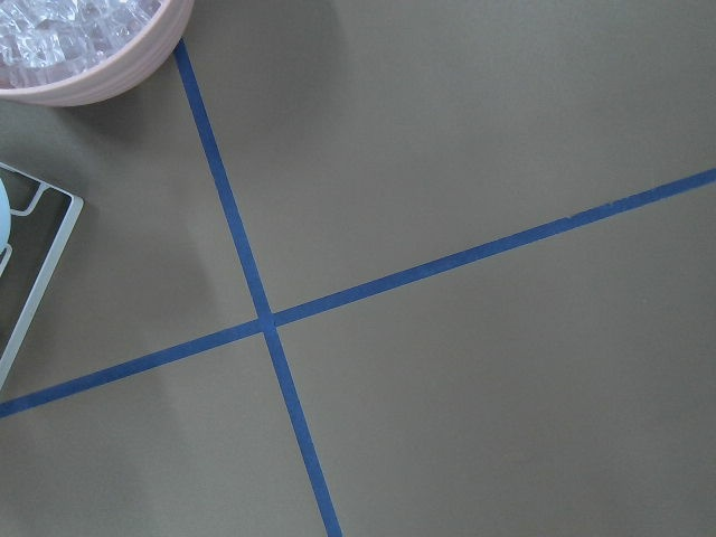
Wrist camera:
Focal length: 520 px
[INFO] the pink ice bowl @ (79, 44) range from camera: 12.7 in
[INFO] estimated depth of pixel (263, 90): 15.0 in
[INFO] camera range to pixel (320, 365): 14.7 in
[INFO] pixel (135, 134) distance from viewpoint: 14.8 in
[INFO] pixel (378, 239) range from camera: 14.9 in
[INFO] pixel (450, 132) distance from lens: 15.0 in
